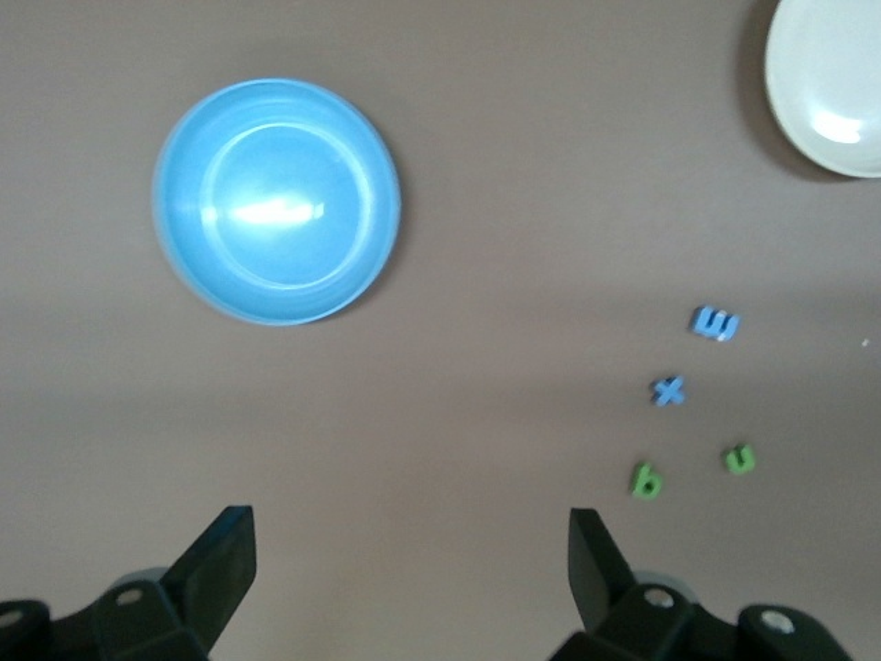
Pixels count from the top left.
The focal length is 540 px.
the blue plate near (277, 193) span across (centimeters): 20.1
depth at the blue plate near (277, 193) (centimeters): 45.7
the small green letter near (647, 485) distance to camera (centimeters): 51.5
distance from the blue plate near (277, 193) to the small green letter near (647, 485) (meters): 0.436
